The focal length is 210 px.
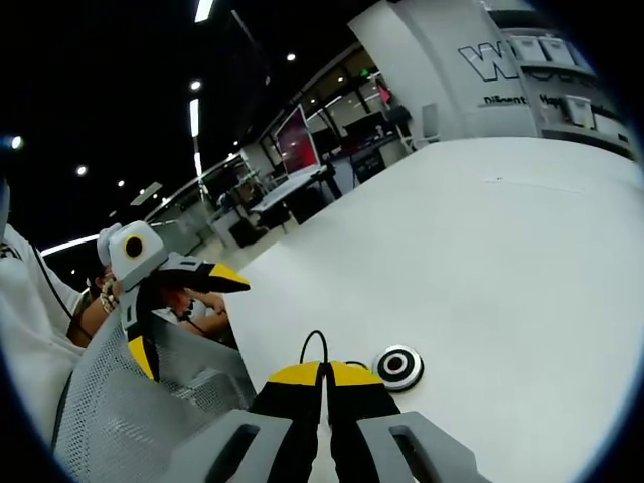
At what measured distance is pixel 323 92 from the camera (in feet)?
10.67

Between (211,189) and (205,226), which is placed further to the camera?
(205,226)

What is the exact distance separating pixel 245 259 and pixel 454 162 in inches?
120.68

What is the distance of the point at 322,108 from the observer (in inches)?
136.94

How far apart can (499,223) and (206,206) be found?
565.9cm

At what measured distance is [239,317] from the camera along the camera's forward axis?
1.173 ft

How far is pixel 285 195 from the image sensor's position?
25.12 inches

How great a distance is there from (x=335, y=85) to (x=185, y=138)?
3035 millimetres

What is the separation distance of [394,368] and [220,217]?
4.15 meters

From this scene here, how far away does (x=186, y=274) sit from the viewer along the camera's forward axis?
0.677 ft

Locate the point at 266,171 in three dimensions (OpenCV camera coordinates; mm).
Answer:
(-1550, -2231, 5185)

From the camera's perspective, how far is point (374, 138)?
225.7cm

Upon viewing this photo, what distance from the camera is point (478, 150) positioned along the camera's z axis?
1.826ft

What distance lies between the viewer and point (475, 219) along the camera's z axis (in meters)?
0.28

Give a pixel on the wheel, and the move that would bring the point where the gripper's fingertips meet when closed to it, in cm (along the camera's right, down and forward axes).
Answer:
[399,366], offset (5.8, 2.9, 2.4)

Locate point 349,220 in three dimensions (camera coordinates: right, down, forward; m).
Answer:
(0.059, -0.083, 0.500)

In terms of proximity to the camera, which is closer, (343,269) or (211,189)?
(343,269)

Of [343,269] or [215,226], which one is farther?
[215,226]
